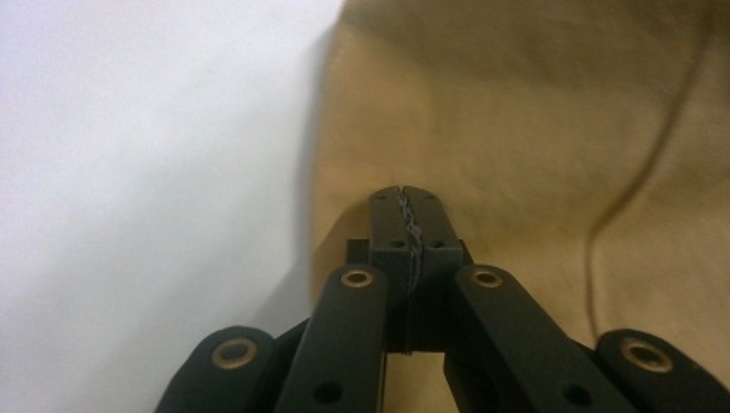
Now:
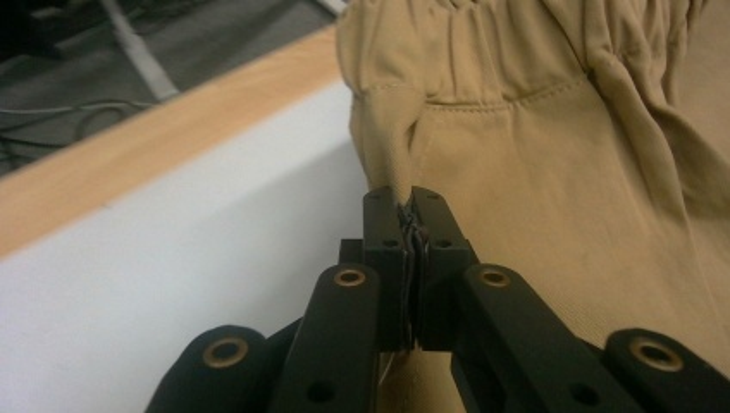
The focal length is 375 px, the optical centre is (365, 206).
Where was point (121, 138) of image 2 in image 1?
out of view
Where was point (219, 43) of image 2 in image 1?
out of view
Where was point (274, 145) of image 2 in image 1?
out of view
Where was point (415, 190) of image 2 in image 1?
moved
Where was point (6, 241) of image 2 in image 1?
out of view
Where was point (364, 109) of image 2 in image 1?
moved
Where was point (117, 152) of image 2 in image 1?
out of view
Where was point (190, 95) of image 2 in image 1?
out of view
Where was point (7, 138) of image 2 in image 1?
out of view
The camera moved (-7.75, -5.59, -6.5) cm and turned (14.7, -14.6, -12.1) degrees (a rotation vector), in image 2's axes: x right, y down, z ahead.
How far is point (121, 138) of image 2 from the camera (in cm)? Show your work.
In image 1: out of view, so can't triangulate
Depth by eye ~ 29.8 cm
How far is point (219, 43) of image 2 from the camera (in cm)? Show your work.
In image 1: out of view, so can't triangulate
Depth by eye ~ 147.6 cm
